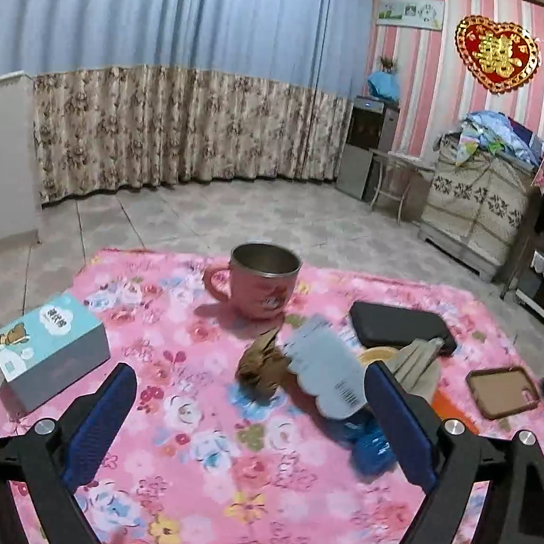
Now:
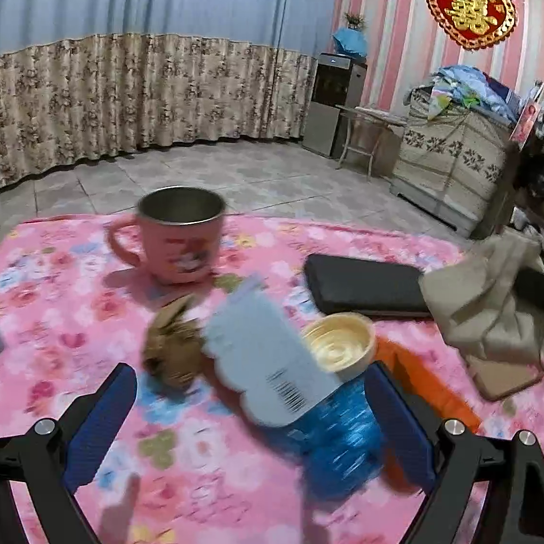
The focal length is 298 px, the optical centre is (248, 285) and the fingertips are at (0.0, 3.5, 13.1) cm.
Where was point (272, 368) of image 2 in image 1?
[337, 380]
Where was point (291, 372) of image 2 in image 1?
[350, 383]
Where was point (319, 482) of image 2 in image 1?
[363, 461]
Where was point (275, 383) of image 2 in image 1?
[339, 389]
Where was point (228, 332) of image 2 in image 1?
[304, 356]
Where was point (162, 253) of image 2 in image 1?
[250, 295]
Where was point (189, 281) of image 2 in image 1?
[267, 317]
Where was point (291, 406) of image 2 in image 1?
[349, 404]
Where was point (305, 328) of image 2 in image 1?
[358, 356]
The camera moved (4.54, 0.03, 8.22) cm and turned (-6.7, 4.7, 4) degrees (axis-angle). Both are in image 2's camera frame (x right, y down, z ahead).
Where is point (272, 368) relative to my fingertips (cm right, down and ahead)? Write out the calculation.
Match in image 1: (337, 380)
Lens distortion: too large to triangulate
Depth ≈ 15.9 cm
Right of the camera ≈ 1.3 cm
Down from the camera ≈ 4.6 cm
Offset = (right, down, depth) - fingertips = (1.3, 4.6, 15.9) - (0.0, 3.5, 13.1) = (1.3, 1.1, 2.8) cm
Between the fingers? no
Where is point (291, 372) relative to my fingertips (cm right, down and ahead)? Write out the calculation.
Match in image 1: (350, 383)
Lens distortion: too large to triangulate
Depth ≈ 15.3 cm
Right of the camera ≈ 2.3 cm
Down from the camera ≈ 4.7 cm
Offset = (right, down, depth) - fingertips = (2.3, 4.7, 15.3) - (0.0, 3.5, 13.1) = (2.3, 1.2, 2.2) cm
Between the fingers? no
